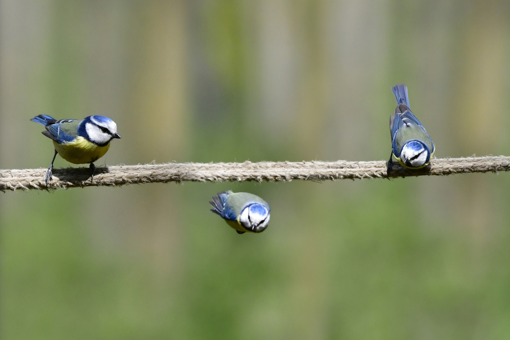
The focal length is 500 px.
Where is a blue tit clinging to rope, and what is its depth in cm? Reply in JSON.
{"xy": [408, 134], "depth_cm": 62.8}
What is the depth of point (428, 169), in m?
0.537
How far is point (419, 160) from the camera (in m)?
0.541
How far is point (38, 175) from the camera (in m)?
0.495
